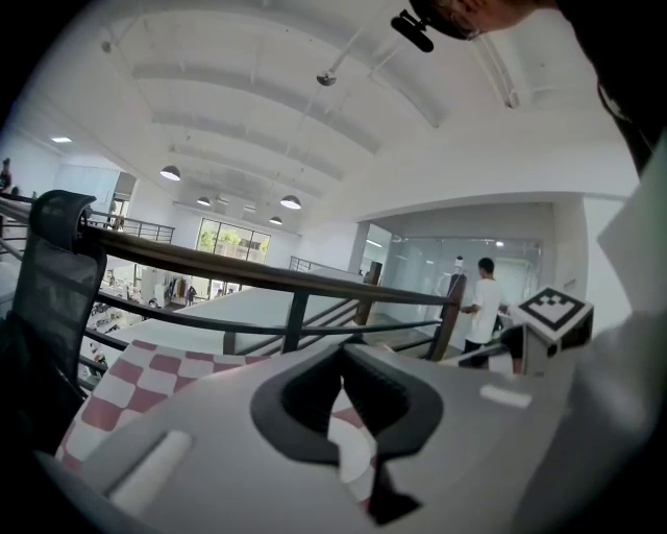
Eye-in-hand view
I need the actual distance from the spot at (293, 215) to the spot at (247, 304), not the on-screen one.
(A) 20.02 meters
(B) 9.52 meters
(C) 2.15 meters
(D) 4.52 meters
D
The spot at (330, 215) — depth?
(A) 4.30 meters
(B) 6.52 meters
A
Work out which of the spot at (452, 339) and the spot at (397, 241) is closer to the camera.
(A) the spot at (397, 241)
(B) the spot at (452, 339)
B
The spot at (361, 247) vs the spot at (247, 304), which is nearer the lens?
(A) the spot at (361, 247)
(B) the spot at (247, 304)
B
Is the spot at (293, 215) less than 2.8 meters from the camera?
(A) Yes
(B) No
B
Now find how far the spot at (452, 339) is from the spot at (361, 247).
(A) 1.51 meters
(B) 3.03 meters
(C) 2.14 meters
B
Next, the distance between the spot at (397, 241) and the spot at (414, 211).
(A) 2.39 meters
(B) 5.12 meters
A
